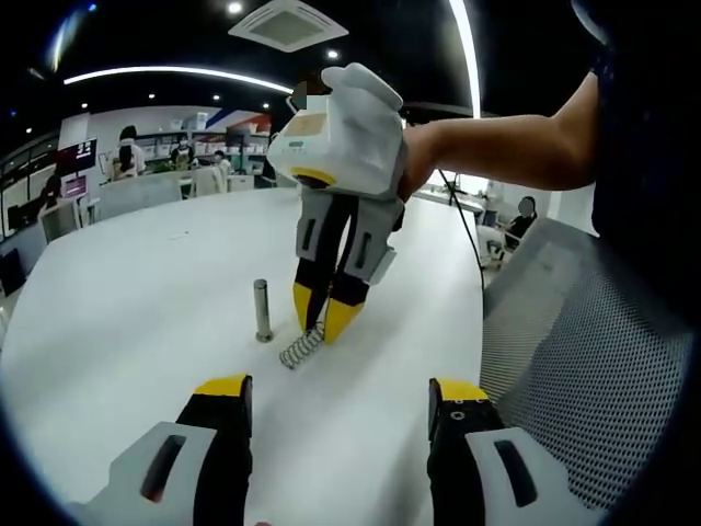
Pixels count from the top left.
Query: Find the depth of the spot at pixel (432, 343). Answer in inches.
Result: 8.7 inches
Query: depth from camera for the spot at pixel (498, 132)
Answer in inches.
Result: 6.5 inches
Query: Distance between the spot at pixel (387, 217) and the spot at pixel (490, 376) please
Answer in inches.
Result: 8.9 inches
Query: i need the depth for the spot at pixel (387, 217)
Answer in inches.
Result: 6.2 inches
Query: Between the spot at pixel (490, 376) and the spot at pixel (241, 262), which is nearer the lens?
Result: the spot at pixel (490, 376)
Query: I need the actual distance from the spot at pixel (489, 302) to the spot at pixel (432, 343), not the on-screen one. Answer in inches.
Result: 7.7 inches
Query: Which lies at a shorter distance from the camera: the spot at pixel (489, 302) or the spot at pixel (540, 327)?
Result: the spot at pixel (540, 327)
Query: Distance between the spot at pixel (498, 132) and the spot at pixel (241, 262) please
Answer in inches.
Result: 15.2 inches
